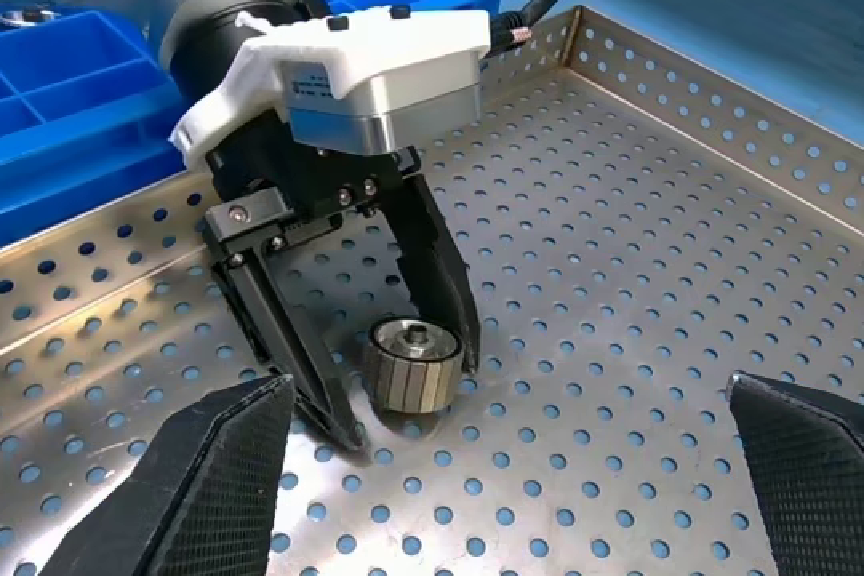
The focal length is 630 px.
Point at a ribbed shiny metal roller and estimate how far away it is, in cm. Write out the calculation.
Pixel: (415, 357)
Edges: (367, 358), (460, 374)
Apparent span = sqrt((460 - 367)**2 + (374 - 358)**2) = 94 px
True span ~ 3.3 cm
Depth = focal length * true span / apparent span = 630 * 3.3 / 94 = 22.1 cm
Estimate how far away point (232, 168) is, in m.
0.195
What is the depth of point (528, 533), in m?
0.210
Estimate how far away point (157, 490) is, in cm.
6.4
